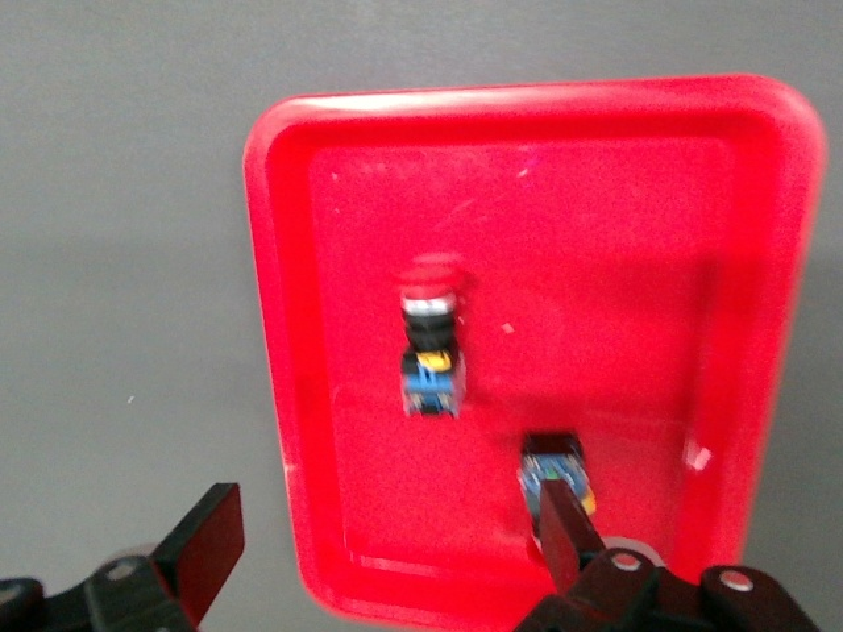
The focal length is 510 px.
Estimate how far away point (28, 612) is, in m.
0.10
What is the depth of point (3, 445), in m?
0.40
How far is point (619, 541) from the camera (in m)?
0.32
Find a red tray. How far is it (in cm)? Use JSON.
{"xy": [593, 236], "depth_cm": 26.4}
